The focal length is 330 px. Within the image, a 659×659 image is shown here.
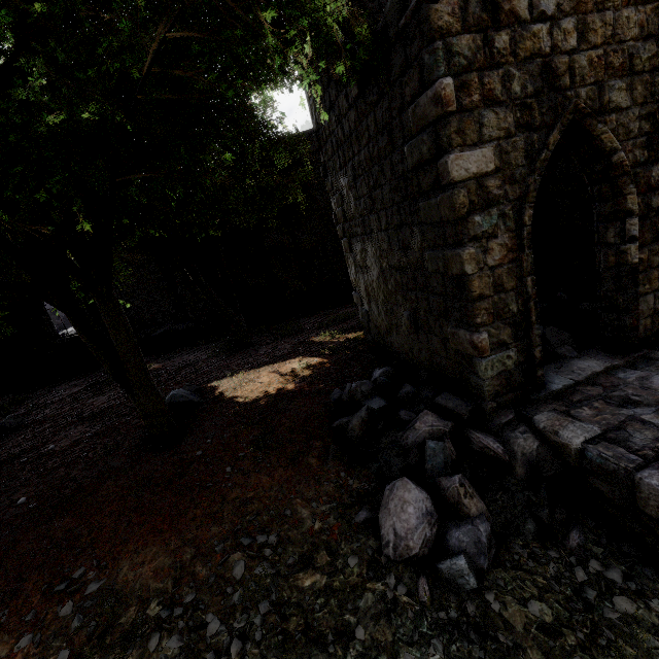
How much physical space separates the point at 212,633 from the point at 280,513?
4.96 ft

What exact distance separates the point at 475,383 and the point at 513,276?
69.6 inches

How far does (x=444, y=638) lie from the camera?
11.3ft

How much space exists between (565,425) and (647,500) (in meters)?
1.16

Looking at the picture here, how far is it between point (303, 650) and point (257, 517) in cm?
172

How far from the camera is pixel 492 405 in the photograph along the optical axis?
5.25m

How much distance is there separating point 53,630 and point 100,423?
5547 mm

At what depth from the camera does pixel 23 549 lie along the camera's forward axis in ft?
16.1

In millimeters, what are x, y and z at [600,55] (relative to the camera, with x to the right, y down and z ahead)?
(3715, -3757, 4512)

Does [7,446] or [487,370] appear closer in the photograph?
[487,370]

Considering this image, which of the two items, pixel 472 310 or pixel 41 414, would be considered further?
pixel 41 414

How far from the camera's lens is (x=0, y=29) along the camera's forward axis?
3811mm

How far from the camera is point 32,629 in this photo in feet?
13.0

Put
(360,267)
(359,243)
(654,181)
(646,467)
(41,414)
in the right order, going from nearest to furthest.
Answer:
(646,467) < (654,181) < (359,243) < (360,267) < (41,414)

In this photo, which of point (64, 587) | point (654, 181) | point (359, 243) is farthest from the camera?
point (359, 243)

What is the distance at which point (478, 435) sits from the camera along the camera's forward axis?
5031 mm

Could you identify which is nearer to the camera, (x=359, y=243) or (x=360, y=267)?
(x=359, y=243)

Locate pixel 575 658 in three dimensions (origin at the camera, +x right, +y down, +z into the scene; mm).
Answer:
(2383, 3192, 3197)

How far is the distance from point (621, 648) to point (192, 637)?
4.45 metres

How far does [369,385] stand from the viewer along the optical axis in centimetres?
661

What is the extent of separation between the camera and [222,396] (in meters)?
8.62

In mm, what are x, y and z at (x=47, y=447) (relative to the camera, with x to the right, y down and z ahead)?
(-6747, 2825, 7895)

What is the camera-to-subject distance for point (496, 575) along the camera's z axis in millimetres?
3912
